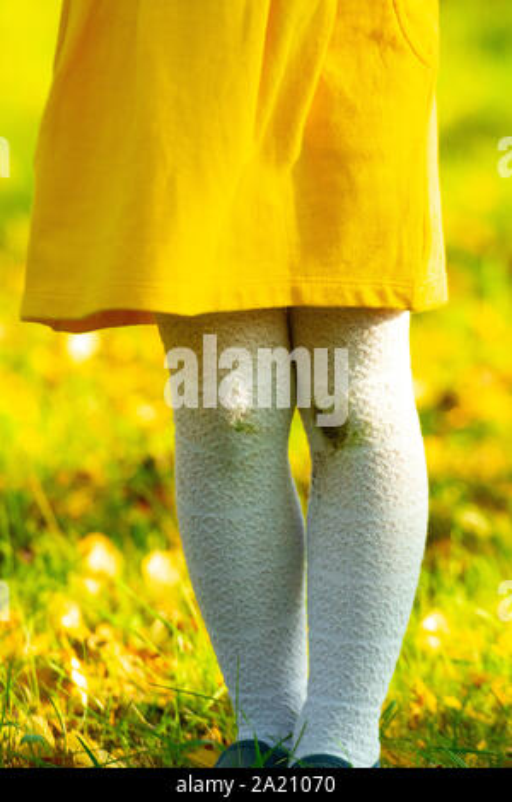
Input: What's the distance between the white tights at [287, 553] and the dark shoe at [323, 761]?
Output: 0.15 m.
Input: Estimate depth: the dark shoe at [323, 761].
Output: 1.26 m.
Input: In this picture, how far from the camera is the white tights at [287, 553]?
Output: 1.31 m.
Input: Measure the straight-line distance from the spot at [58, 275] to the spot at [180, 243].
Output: 0.11 m.
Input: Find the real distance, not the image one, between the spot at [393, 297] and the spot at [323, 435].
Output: 0.12 m.
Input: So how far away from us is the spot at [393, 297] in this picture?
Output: 1.24 m.
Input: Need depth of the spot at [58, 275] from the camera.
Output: 1.26 m.
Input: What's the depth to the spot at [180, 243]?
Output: 1.19 m.
